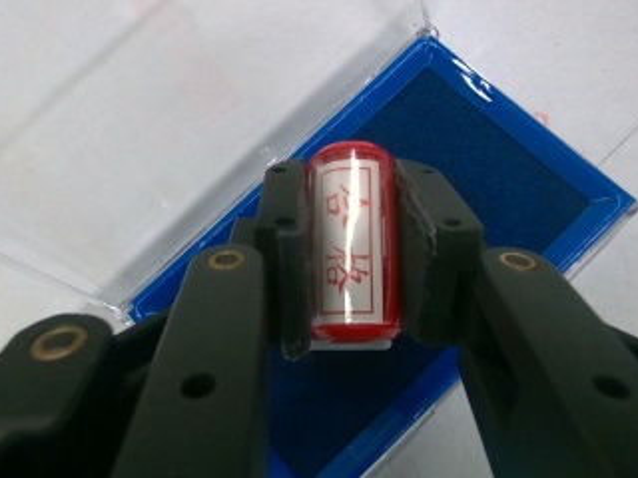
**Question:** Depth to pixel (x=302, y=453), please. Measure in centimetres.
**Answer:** Close to 12.0 centimetres.

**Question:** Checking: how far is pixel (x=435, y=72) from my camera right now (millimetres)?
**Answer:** I'd say 140 millimetres.

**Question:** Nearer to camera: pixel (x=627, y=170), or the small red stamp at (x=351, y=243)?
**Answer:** The small red stamp at (x=351, y=243) is in front.

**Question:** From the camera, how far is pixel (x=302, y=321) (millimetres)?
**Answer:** Roughly 89 millimetres.

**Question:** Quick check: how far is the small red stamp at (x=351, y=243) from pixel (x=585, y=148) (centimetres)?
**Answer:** I get 9.7 centimetres.

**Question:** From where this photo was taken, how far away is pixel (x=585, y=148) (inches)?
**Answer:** That's 5.7 inches.

